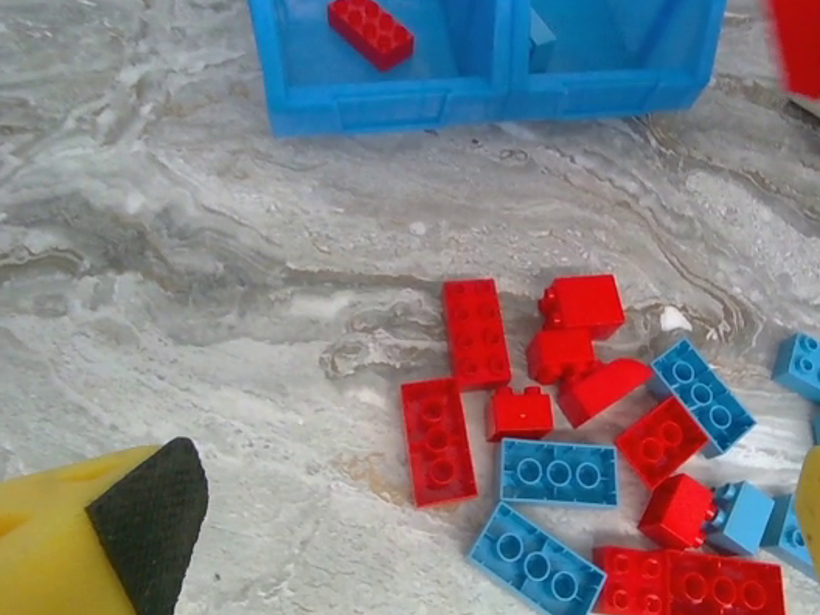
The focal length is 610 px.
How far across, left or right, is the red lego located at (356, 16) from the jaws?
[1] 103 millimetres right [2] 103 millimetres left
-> 2
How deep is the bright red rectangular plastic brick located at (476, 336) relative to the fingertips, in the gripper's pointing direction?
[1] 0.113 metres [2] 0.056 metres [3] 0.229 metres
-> 3
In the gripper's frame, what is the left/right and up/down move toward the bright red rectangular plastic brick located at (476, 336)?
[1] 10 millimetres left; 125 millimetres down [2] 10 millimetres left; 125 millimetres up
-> 1
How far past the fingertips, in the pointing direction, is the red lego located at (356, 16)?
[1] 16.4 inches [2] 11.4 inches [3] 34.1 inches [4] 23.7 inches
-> 1
